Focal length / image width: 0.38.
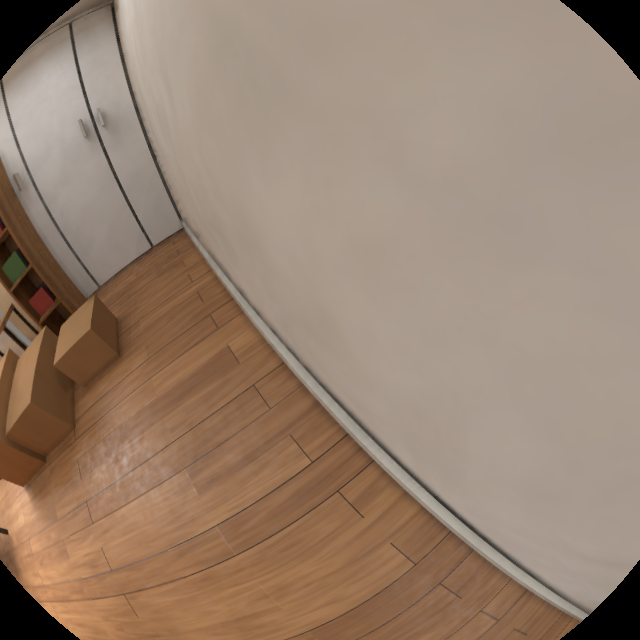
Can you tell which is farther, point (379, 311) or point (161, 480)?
point (161, 480)

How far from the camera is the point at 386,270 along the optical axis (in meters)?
0.218

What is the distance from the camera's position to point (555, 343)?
4.08 inches

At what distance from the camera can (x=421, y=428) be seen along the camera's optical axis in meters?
0.353

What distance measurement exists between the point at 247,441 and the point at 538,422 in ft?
2.836

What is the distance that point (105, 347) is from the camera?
1009 millimetres

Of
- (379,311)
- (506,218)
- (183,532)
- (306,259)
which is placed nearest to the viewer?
(506,218)

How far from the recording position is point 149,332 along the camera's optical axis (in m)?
1.191

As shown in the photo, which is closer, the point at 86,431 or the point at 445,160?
the point at 445,160

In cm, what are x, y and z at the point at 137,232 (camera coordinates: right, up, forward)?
(-171.8, 82.4, 170.7)

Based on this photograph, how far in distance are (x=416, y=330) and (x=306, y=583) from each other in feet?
2.826

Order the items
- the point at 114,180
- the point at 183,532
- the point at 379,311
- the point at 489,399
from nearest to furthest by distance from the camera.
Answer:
the point at 489,399 < the point at 379,311 < the point at 183,532 < the point at 114,180

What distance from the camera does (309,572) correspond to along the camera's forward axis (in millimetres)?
460

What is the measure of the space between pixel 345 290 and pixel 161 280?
5.675 ft

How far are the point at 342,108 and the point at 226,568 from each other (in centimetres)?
111.7

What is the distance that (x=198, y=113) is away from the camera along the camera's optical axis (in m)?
0.318

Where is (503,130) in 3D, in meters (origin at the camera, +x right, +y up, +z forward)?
(0.091, 0.094, 0.067)

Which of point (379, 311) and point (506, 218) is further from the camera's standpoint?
point (379, 311)

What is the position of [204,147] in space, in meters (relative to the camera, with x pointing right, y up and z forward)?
(-0.262, 0.391, 0.403)

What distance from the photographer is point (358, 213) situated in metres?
0.200

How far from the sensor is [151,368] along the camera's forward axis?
1.027 meters

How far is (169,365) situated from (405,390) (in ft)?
3.707

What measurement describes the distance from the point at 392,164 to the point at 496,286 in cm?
10.9
